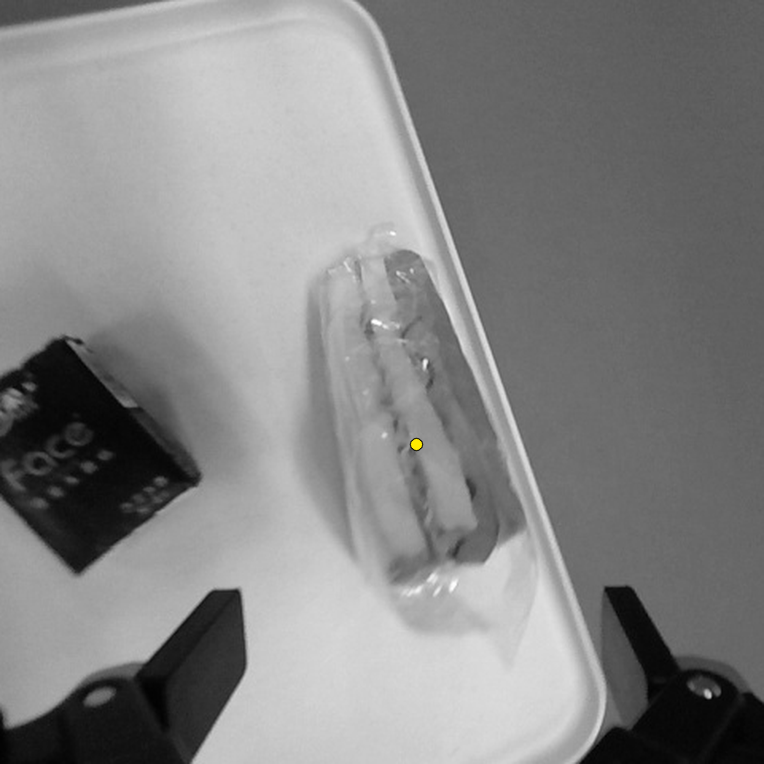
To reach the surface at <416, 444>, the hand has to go left.
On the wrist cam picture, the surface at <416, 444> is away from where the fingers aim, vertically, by 1.9 centimetres up.
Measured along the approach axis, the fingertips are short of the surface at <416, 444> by 8.4 centimetres.
